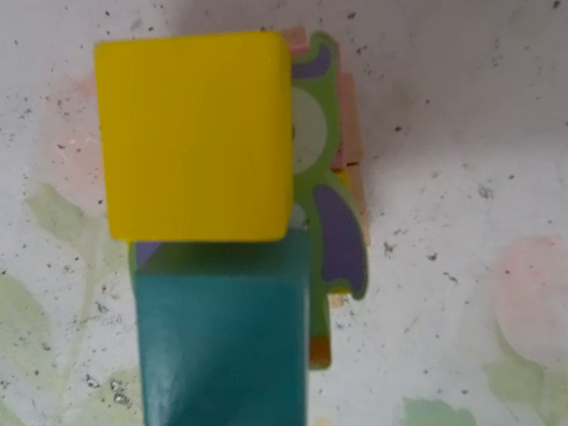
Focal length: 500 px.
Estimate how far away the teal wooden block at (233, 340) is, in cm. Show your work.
Real size ≈ 2.9 cm
Edges: (139, 340), (308, 340)
Apparent size = 308 − 139 = 169 px
Distance from the camera = focal length × real size ÷ apparent size = 500 × 2.9 ÷ 169 = 8.6 cm
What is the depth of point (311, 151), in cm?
10.6
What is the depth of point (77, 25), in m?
0.172
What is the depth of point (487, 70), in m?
0.154
